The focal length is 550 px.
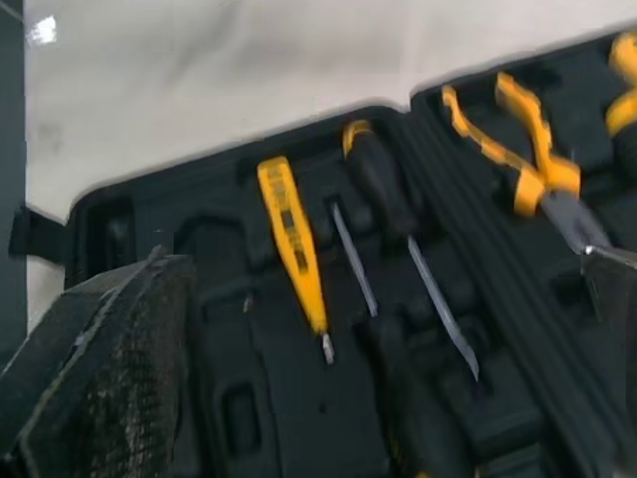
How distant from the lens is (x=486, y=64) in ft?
1.205

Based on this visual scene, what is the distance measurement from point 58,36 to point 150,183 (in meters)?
0.282

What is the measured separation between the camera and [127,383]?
0.228 feet

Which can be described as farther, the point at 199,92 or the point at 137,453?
the point at 199,92

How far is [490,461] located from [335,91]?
0.844ft

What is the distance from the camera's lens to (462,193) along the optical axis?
26.5 centimetres

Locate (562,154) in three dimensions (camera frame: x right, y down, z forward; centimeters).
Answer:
(12.2, -4.2, 26.8)

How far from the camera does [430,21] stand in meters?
0.413

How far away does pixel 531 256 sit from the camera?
0.239 meters

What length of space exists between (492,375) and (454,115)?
0.476 feet

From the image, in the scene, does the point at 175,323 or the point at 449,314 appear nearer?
the point at 175,323

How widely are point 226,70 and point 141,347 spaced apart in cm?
37.4

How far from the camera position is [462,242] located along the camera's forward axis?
24.8 cm

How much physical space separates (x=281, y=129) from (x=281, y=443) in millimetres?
208

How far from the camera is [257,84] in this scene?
397 millimetres

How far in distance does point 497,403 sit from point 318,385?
0.230 ft

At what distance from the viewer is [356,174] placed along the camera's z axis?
28.8cm

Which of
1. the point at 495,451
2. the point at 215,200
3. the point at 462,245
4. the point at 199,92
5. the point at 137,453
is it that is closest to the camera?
the point at 137,453

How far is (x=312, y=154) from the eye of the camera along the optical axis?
0.314 m

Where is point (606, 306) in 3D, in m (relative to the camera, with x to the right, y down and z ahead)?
(0.049, 0.011, 0.091)

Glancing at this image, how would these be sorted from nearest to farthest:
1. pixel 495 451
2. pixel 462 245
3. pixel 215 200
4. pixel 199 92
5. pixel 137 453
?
pixel 137 453
pixel 495 451
pixel 462 245
pixel 215 200
pixel 199 92

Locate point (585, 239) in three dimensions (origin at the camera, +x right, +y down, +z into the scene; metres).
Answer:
(0.117, 0.001, 0.237)

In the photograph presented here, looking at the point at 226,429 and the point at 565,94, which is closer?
the point at 226,429
